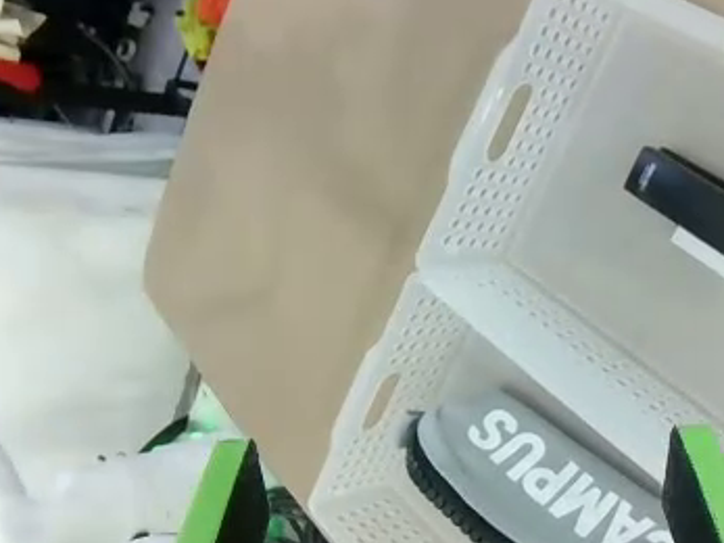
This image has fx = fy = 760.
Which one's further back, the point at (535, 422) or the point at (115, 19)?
It's the point at (115, 19).
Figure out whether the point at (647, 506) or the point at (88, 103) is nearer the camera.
That would be the point at (647, 506).
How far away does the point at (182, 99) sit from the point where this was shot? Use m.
Roughly 2.233 meters.
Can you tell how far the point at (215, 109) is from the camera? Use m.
Depth: 0.775 meters.
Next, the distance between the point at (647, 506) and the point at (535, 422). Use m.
Close to 0.093 meters.
